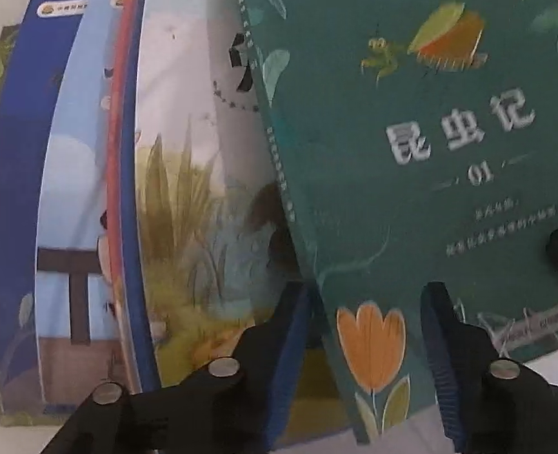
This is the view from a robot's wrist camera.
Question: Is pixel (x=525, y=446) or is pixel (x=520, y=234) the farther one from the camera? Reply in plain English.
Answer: Looking at pixel (x=525, y=446) and pixel (x=520, y=234), the one further back is pixel (x=520, y=234).

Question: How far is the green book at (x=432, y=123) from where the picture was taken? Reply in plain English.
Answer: The camera's distance to the green book at (x=432, y=123) comes out to 155 mm.

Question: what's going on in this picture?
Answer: a few illustrated books with colorful covers are lying overlapped on a pale surface, with dark gripper fingers in front of them.

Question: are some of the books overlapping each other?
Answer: yes, the books are overlapping in a loose pile.

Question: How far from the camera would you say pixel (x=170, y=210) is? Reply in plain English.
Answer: As far as I can tell, pixel (x=170, y=210) is 147 mm from the camera.

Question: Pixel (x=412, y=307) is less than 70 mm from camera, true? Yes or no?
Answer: no

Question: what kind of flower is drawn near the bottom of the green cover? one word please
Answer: tulip

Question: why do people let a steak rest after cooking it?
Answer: so it keeps its juices

